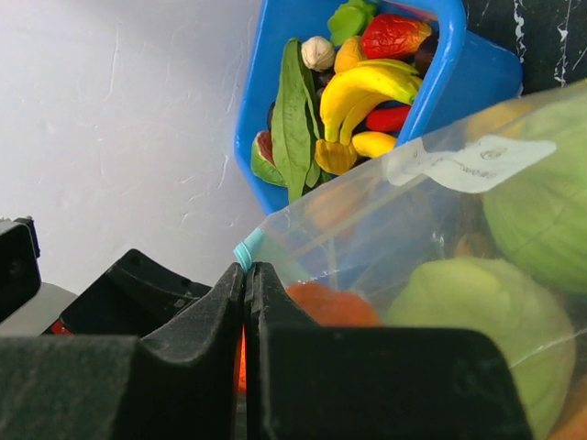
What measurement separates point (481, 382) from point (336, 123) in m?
0.47

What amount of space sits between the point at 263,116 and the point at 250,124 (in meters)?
0.02

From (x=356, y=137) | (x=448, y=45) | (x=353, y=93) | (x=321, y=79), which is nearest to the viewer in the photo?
(x=448, y=45)

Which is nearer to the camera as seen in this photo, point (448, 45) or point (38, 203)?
point (448, 45)

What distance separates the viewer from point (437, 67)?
27.8 centimetres

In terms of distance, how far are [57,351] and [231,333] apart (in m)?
0.07

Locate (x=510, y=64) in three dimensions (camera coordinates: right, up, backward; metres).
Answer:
(0.169, 0.122, -0.321)

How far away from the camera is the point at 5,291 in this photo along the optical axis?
0.18m

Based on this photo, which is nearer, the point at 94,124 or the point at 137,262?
the point at 137,262

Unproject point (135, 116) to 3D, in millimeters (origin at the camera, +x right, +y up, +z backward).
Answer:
(-248, 162, -609)

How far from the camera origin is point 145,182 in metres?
0.63

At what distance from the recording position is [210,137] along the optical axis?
0.67 meters

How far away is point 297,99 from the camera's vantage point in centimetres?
53.1

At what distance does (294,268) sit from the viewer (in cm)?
16.5

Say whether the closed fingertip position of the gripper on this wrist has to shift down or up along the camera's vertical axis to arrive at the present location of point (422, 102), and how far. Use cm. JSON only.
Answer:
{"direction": "up", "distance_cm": 10.3}

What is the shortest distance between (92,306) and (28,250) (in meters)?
0.04

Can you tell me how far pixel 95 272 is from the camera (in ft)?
2.03

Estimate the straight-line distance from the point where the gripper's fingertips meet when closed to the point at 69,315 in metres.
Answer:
0.10

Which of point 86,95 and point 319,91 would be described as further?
point 86,95

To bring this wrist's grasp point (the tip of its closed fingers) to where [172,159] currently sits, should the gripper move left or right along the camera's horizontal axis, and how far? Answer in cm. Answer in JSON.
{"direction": "left", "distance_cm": 18.2}

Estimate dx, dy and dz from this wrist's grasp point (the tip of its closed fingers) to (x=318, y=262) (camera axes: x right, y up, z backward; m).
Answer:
(0.028, 0.000, -0.022)

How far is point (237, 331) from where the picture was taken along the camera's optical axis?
116 mm

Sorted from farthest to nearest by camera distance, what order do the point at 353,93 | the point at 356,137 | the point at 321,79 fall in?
1. the point at 321,79
2. the point at 356,137
3. the point at 353,93

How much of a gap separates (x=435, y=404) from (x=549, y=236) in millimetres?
190

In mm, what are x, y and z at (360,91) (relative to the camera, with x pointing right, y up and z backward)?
(73, 142, -444)

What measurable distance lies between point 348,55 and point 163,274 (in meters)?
0.37

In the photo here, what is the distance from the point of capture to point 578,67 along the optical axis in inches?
12.59
